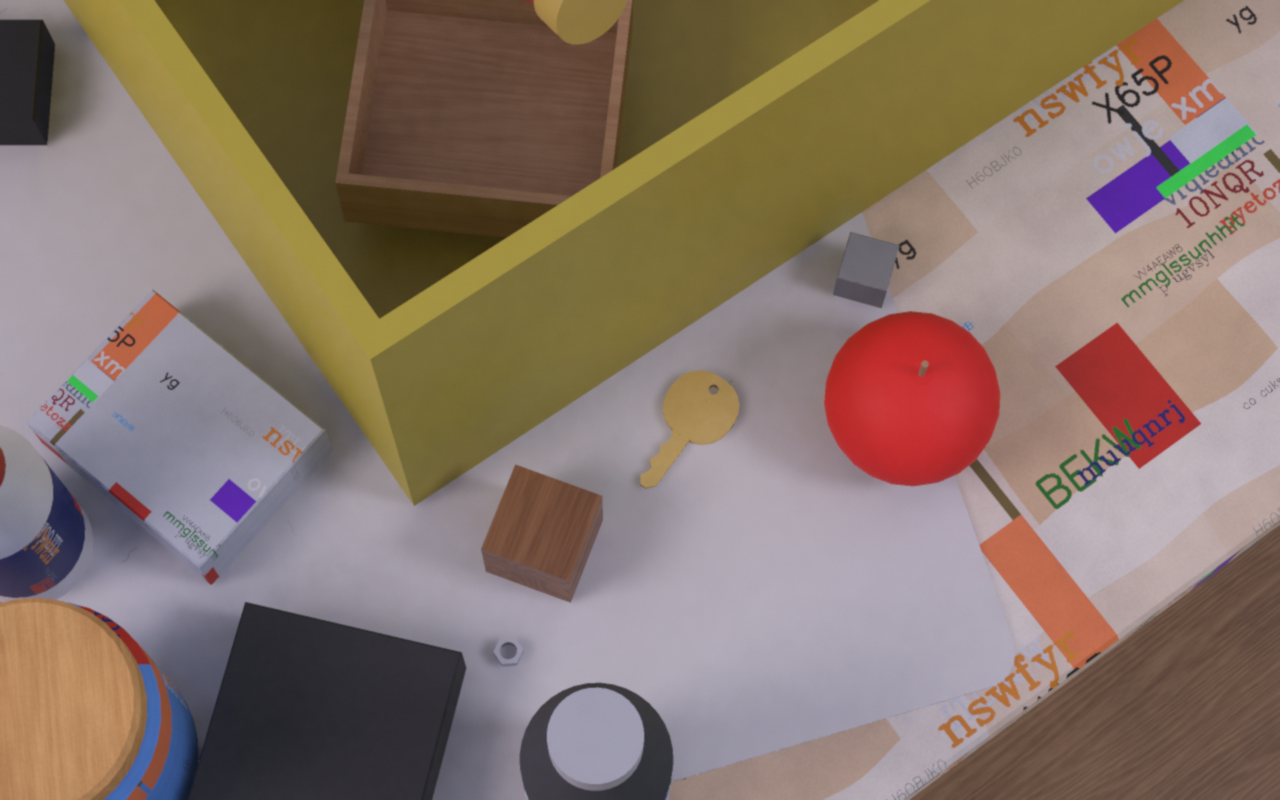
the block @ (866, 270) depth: 92 cm.
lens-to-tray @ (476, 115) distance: 92 cm.
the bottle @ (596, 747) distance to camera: 74 cm.
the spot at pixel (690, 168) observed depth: 78 cm.
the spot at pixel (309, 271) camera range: 75 cm.
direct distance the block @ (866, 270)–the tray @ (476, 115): 16 cm.
